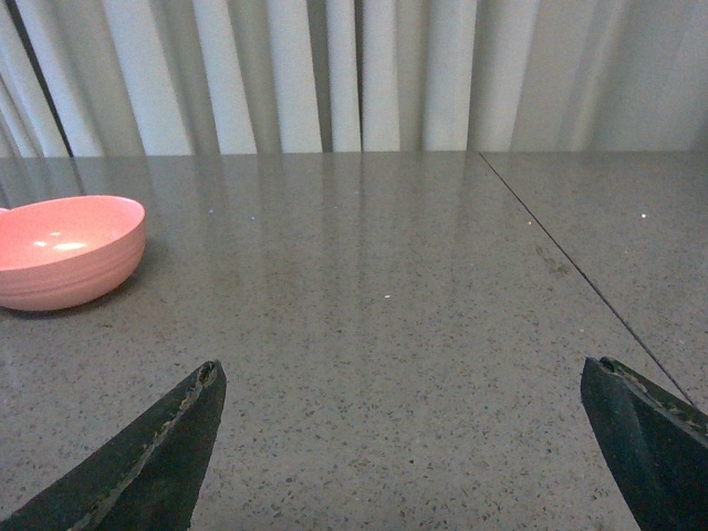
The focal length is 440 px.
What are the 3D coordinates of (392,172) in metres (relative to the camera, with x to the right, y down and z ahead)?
(0.052, -0.138, 0.618)

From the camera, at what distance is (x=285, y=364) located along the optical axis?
0.283 metres

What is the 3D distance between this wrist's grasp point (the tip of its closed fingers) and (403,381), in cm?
17.6

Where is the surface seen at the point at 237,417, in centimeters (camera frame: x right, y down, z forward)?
(-6.6, 8.2, 24.6)

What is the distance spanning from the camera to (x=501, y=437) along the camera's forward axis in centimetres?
23.2

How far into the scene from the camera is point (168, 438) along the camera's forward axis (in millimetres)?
75

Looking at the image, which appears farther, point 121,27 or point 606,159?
point 606,159

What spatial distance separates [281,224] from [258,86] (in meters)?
0.318

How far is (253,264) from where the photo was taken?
0.398 metres

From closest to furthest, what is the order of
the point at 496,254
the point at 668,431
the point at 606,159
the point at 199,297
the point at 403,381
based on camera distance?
1. the point at 668,431
2. the point at 403,381
3. the point at 199,297
4. the point at 496,254
5. the point at 606,159

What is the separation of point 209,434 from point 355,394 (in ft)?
0.579

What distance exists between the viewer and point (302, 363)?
0.284 metres

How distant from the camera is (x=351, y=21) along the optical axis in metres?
0.617

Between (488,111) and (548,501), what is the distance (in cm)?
62.9

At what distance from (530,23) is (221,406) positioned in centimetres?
71.5

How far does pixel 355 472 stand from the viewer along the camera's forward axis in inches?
8.49

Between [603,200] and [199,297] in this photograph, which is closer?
[199,297]

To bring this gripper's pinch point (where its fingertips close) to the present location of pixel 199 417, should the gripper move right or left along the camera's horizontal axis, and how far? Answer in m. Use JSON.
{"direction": "left", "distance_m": 0.038}

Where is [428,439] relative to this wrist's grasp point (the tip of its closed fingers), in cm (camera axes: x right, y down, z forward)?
(3.1, 6.7, 13.2)

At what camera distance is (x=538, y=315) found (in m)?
0.326

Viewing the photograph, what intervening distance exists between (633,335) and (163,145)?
690mm

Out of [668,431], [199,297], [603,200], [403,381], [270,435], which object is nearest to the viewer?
[668,431]

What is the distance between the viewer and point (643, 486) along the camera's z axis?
82mm

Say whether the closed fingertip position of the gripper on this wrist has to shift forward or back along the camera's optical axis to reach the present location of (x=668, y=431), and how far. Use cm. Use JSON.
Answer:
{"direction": "back", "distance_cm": 2.5}

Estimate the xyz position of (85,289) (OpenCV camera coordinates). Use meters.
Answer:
(-0.191, 0.013, 0.310)

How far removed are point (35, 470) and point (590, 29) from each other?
805 millimetres
